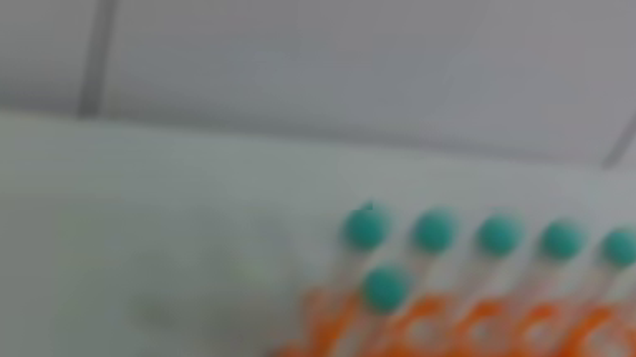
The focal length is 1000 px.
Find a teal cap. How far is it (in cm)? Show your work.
Pixel: (386, 285)
Edges: (361, 290), (408, 290)
Size in the image = 408 - 361 = 47 px
Physical size ≈ 2.1 cm
Distance = focal length × physical size / size in the image = 1000 × 2.1 / 47 = 44.7 cm
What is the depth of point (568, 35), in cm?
62.5
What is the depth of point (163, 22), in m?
0.565
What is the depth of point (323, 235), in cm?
58.6
